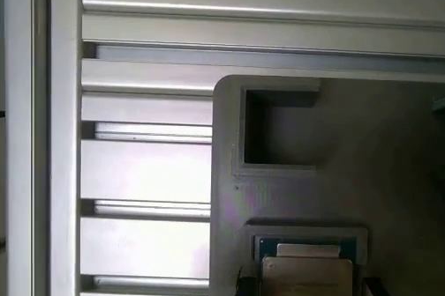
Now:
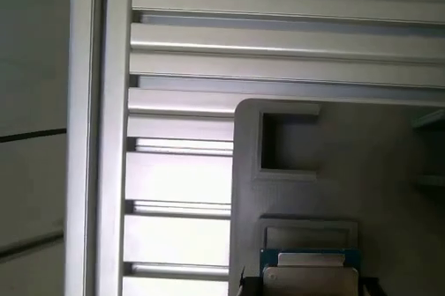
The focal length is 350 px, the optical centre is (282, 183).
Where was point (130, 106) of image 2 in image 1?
[84, 82]
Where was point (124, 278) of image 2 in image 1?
[82, 295]
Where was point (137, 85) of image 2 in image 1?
[94, 55]
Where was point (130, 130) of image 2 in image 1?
[85, 113]
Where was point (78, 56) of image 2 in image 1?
[15, 19]
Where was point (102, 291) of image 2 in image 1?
out of view
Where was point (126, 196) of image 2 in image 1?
[82, 195]
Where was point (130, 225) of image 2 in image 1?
[88, 229]
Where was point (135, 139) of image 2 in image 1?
[94, 124]
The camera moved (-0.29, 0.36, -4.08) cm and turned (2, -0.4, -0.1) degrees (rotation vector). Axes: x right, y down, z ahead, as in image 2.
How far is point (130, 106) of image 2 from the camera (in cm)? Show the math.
In image 1: (84, 82)
Lens distortion: small
With the camera's turn undone = (84, 82) rotated by (-2, 0.4, 0.1) degrees = (89, 95)
Shift in x = 89 - 130 = -41 px
Pixels from centre = 89 - 282 = -193 px
Depth = (focal length * move right - pixels from centre * move ahead) / shift = (350 * (-0.29) - (-193) * (-4.08)) / (-41) = (-101.5 - 787.44) / (-41) = -888.94 / (-41) = 21.7 cm
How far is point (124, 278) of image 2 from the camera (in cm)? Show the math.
In image 1: (82, 295)
Lens distortion: small
With the camera's turn undone = (82, 295) rotated by (-2, 0.4, 0.1) degrees = (83, 308)
Shift in x = 83 - 124 = -41 px
Pixels from centre = 83 - 282 = -199 px
Depth = (focal length * move right - pixels from centre * move ahead) / shift = (350 * (-0.29) - (-199) * (-4.08)) / (-41) = (-101.5 - 811.92) / (-41) = -913.42 / (-41) = 22.3 cm
